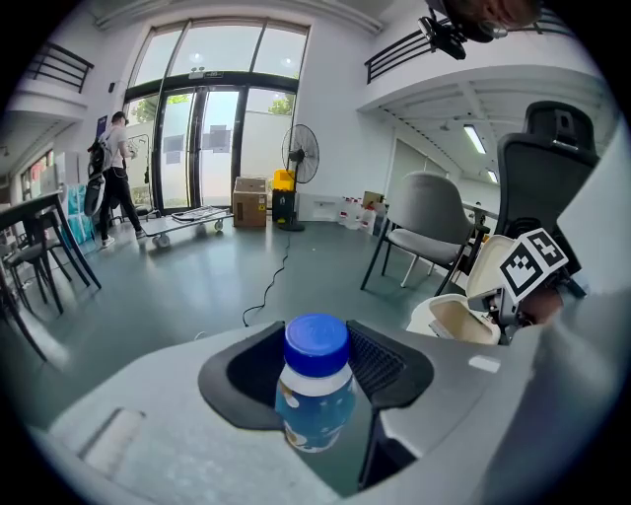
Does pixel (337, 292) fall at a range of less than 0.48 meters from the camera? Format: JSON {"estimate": false}
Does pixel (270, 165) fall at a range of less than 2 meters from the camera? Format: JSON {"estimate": false}
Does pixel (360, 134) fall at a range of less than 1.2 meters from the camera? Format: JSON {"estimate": false}
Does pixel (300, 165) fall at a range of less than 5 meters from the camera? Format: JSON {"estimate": true}
